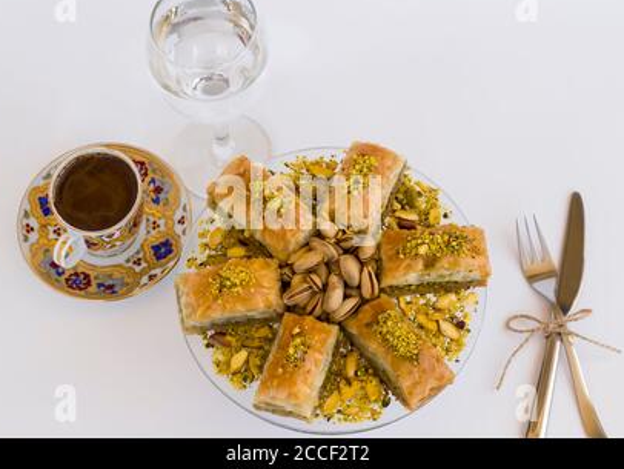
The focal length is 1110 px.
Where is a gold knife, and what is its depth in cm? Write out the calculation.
Location: (564, 309)
Edges: (574, 192), (589, 435)
Size in pixels = √((589 - 574)² + (435 - 192)²) = 243 px
Real size ≈ 18.0 cm
Depth = focal length · real size / size in pixels = 1110 · 18.0 / 243 = 82.2 cm
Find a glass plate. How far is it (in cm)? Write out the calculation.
Location: (325, 425)
Edges: (242, 406), (454, 203)
Size in pixels = √((454 - 242)² + (406 - 203)²) = 294 px
Real size ≈ 20.0 cm
Depth = focal length · real size / size in pixels = 1110 · 20.0 / 294 = 75.5 cm
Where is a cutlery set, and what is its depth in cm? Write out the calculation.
Location: (560, 312)
Edges: (572, 196), (587, 435)
Size in pixels = √((587 - 572)² + (435 - 196)²) = 239 px
Real size ≈ 17.8 cm
Depth = focal length · real size / size in pixels = 1110 · 17.8 / 239 = 82.7 cm
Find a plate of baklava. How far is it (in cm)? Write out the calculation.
Location: (332, 286)
Edges: (175, 286), (483, 289)
Size in pixels = √((483 - 175)² + (289 - 286)²) = 308 px
Real size ≈ 21.2 cm
Depth = focal length · real size / size in pixels = 1110 · 21.2 / 308 = 76.4 cm
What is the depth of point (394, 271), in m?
0.77
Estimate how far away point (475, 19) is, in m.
0.90
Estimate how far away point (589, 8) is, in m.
0.90
